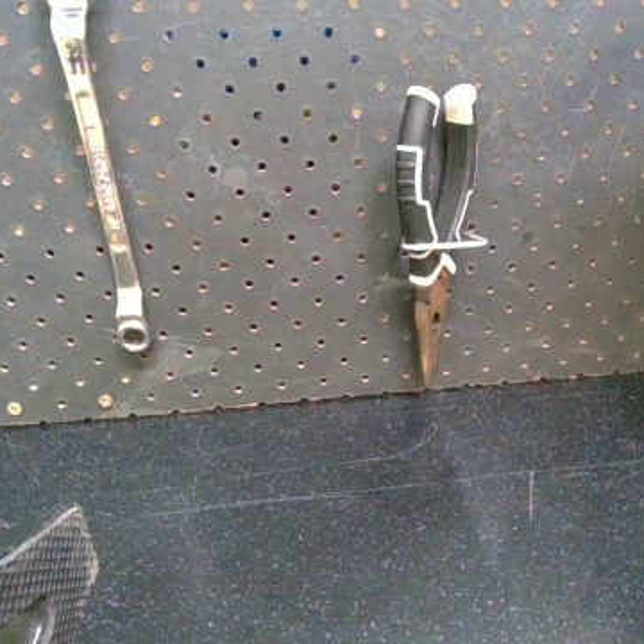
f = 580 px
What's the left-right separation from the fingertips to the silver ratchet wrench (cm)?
Left 14.3 centimeters.
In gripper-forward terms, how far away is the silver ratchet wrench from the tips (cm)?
About 20.9 centimeters.
